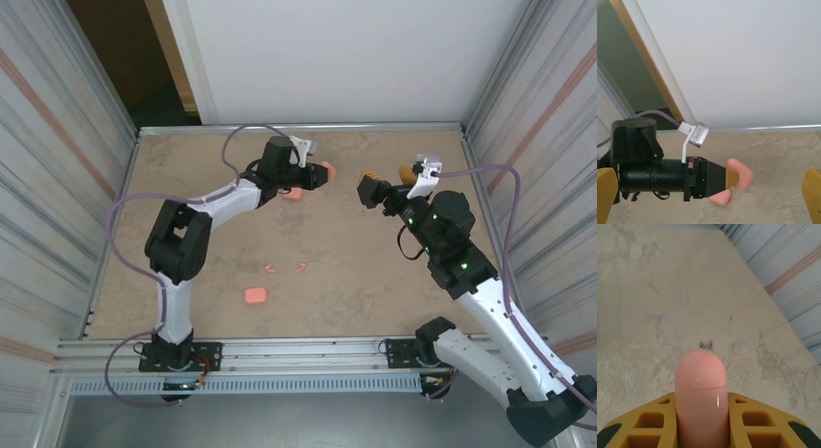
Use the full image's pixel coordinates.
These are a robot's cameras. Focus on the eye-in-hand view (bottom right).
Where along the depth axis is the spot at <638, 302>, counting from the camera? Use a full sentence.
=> The spot at <638, 302> lies at roughly 271 mm from the camera.
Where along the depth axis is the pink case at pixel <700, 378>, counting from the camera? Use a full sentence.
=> The pink case at pixel <700, 378> lies at roughly 70 mm from the camera.
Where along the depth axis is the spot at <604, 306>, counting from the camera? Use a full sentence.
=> The spot at <604, 306> lies at roughly 238 mm from the camera.
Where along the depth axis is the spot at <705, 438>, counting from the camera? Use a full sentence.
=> The spot at <705, 438> lies at roughly 68 mm from the camera.
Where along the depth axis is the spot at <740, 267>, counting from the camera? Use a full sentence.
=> The spot at <740, 267> lies at roughly 520 mm from the camera.
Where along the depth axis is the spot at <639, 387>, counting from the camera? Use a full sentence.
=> The spot at <639, 387> lies at roughly 219 mm from the camera.
